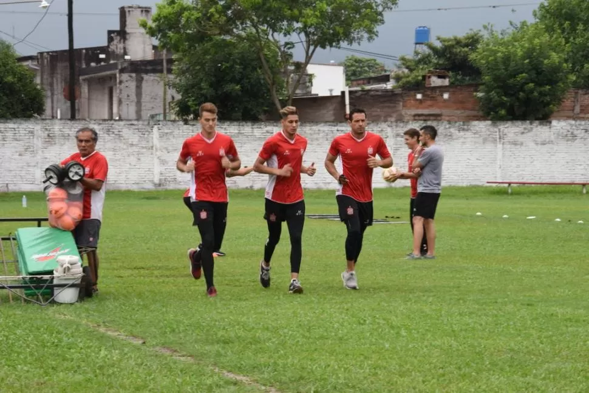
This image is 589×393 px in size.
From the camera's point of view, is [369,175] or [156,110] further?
[156,110]

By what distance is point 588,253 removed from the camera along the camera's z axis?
50.9 ft

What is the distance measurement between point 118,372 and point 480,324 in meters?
3.39

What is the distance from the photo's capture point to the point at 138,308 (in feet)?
30.5

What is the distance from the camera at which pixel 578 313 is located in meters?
9.05

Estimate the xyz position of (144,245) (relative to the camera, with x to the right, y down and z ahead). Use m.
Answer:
(-2.62, 0.85, 16.95)

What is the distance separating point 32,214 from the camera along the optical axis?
25.3 metres

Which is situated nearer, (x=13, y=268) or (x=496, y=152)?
(x=13, y=268)

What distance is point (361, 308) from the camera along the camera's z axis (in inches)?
366

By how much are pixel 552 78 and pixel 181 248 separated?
35.7 m

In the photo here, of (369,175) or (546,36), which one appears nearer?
(369,175)

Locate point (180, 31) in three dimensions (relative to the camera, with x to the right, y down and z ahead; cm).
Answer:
(-527, -758, 4475)

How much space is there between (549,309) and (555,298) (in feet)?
3.35

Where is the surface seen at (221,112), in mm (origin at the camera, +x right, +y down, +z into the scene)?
(-3612, -4137, 47969)

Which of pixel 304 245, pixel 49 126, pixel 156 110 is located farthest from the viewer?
pixel 156 110

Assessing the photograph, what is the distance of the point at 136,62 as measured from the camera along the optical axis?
58500 millimetres

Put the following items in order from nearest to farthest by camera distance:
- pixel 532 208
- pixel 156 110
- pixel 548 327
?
1. pixel 548 327
2. pixel 532 208
3. pixel 156 110

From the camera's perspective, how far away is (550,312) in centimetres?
907

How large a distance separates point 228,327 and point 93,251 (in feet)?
10.2

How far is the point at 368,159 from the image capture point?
11266mm

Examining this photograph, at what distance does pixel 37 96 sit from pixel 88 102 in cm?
1266

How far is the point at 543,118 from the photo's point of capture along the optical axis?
161ft

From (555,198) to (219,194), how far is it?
26.7 meters
